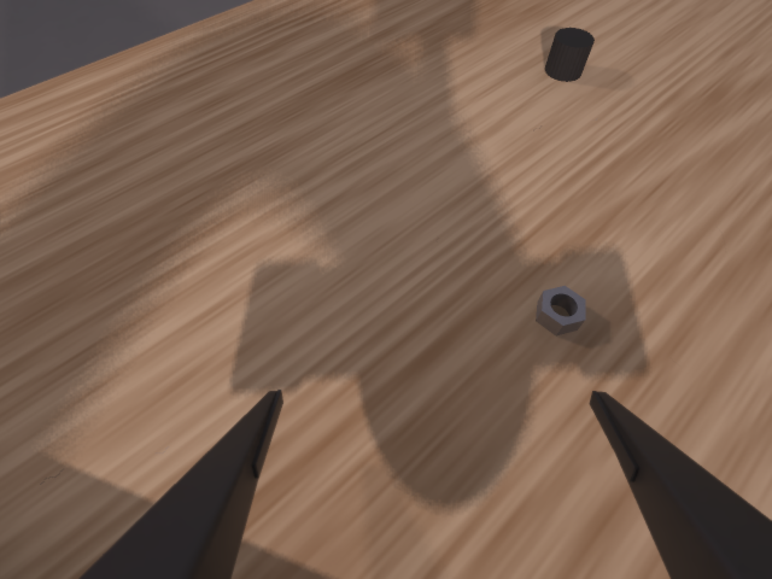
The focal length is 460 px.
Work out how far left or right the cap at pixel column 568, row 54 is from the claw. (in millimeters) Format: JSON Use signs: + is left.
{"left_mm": -83}
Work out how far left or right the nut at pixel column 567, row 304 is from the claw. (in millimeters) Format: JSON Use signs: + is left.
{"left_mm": -56}
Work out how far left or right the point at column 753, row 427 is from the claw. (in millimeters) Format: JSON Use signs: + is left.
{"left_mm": -111}
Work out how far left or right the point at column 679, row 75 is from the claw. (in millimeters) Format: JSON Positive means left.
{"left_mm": -156}
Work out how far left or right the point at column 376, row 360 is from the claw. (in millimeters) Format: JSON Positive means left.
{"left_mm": 19}
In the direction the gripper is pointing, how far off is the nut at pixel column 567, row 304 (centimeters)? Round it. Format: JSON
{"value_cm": 5}
